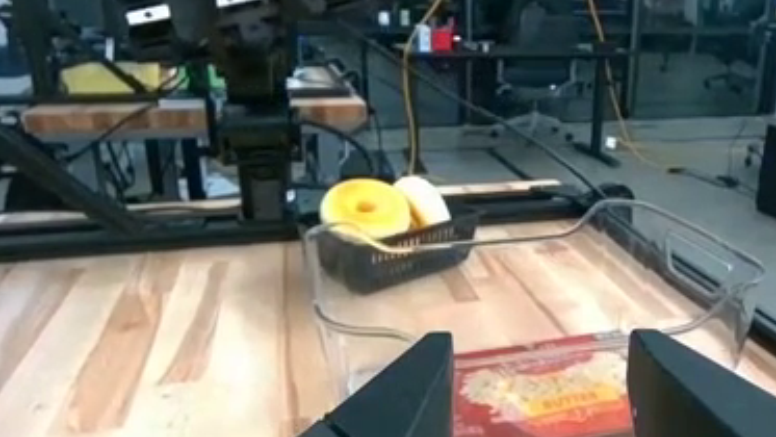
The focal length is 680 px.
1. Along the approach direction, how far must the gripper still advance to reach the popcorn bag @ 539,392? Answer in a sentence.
For the fingertips to be even with the popcorn bag, the arm must advance 25.9 cm.
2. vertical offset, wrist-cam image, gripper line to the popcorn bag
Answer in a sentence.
In tool coordinates, the vertical delta from the gripper's pointing axis to the popcorn bag is 16.7 cm down.
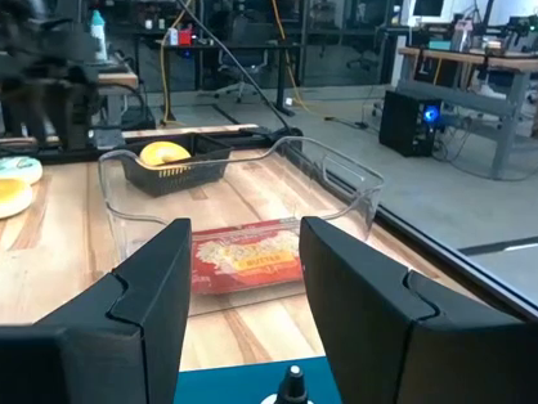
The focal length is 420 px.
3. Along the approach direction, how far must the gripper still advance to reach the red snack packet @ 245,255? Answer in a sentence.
For the fingertips to be even with the red snack packet @ 245,255, the arm must advance 26.0 cm.
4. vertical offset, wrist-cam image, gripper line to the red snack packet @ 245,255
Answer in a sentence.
In tool coordinates, the vertical delta from the gripper's pointing axis to the red snack packet @ 245,255 is 16.7 cm down.
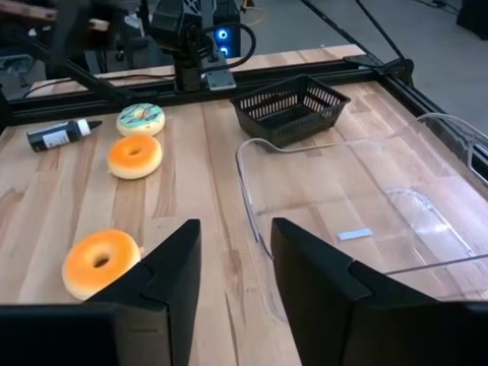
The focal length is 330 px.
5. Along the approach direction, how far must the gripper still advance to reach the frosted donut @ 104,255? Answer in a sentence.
For the fingertips to be even with the frosted donut @ 104,255, the arm must advance 21.4 cm.
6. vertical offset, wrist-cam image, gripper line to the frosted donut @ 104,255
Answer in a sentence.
In tool coordinates, the vertical delta from the gripper's pointing axis to the frosted donut @ 104,255 is 14.8 cm down.
